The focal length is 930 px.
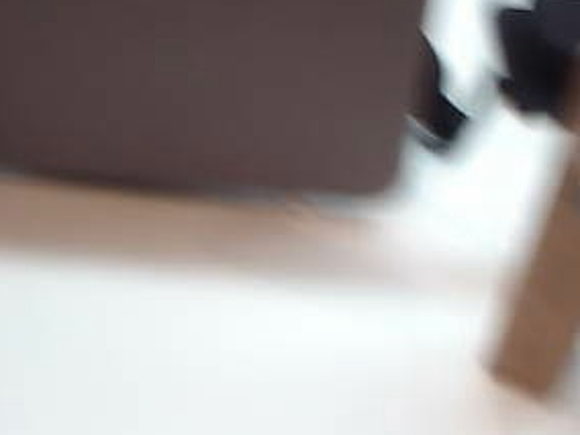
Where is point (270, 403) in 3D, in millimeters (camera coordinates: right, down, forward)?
(-15, 143, 713)

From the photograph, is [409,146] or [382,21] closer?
[382,21]

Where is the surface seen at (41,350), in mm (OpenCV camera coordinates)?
(-195, 105, 749)

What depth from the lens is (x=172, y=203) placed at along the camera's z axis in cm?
90.1

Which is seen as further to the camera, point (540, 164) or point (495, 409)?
point (540, 164)

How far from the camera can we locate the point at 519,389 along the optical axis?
2.398 feet

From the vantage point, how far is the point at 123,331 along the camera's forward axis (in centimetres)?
76.7

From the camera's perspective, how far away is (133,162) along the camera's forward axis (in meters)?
0.874

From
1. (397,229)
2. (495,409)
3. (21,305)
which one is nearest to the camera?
(495,409)

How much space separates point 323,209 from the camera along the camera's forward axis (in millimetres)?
901

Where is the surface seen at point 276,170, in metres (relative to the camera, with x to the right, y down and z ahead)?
(-0.012, -0.043, 0.857)

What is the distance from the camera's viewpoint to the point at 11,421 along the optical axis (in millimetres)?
694

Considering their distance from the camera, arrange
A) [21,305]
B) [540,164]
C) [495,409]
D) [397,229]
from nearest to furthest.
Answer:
[495,409] < [21,305] < [397,229] < [540,164]

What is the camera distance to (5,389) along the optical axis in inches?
28.28

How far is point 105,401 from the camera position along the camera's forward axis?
711 millimetres

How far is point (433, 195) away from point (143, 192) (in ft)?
0.936

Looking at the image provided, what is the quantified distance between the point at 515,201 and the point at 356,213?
165 mm

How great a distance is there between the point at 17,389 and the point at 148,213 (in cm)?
22.6

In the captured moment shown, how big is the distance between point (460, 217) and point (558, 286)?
245 millimetres

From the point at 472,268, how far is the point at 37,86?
0.417 m

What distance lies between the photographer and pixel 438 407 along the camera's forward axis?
2.341 feet

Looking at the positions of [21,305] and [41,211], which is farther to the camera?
[41,211]

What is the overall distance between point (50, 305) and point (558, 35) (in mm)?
636
